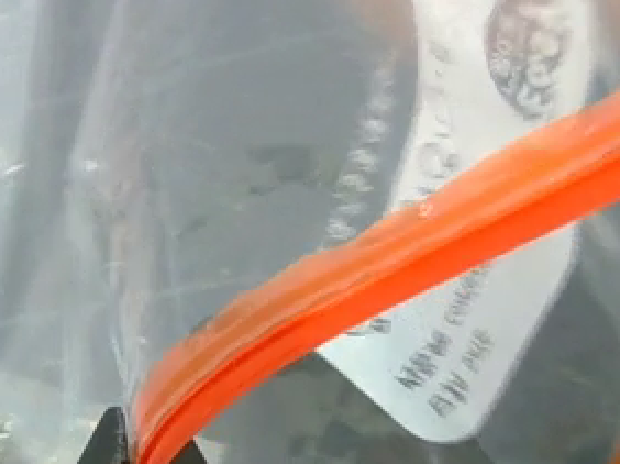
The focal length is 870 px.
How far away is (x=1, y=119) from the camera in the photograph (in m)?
0.432

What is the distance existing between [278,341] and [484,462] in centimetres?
27.5

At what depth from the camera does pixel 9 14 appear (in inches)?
17.42

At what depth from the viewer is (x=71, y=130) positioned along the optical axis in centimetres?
43.1

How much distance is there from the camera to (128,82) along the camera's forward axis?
0.426m

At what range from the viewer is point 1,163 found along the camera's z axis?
1.403 ft

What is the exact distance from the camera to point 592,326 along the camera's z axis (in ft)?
1.224

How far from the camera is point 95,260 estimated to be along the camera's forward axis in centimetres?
41.5

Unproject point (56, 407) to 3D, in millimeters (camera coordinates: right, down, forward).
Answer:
(-122, 84, 399)

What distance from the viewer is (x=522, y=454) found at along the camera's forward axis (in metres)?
0.371

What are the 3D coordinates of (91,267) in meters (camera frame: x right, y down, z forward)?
(-0.107, 0.017, 0.415)

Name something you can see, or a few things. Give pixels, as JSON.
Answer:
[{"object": "white label", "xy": [467, 322]}, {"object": "zip-top bag", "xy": [185, 128]}]
